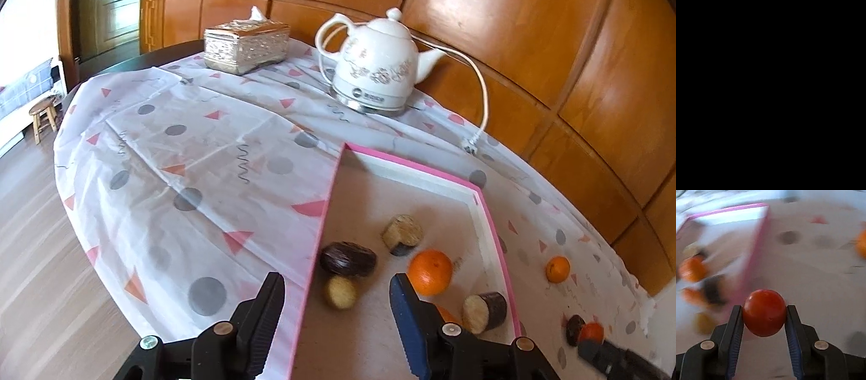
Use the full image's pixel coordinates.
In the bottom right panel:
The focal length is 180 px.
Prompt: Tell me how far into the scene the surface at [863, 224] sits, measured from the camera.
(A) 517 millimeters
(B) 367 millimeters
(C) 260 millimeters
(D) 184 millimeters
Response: (C) 260 millimeters

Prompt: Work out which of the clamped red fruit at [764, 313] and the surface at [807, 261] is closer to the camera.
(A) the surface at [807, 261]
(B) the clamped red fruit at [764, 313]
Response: (B) the clamped red fruit at [764, 313]

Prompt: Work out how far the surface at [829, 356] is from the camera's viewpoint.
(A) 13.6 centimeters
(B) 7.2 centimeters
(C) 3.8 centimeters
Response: (B) 7.2 centimeters

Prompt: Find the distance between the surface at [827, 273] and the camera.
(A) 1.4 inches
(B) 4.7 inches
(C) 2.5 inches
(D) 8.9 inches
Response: (D) 8.9 inches

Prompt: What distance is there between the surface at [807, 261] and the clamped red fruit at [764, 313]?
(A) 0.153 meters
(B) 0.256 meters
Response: (A) 0.153 meters

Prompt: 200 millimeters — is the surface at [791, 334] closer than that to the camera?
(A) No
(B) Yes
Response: (B) Yes

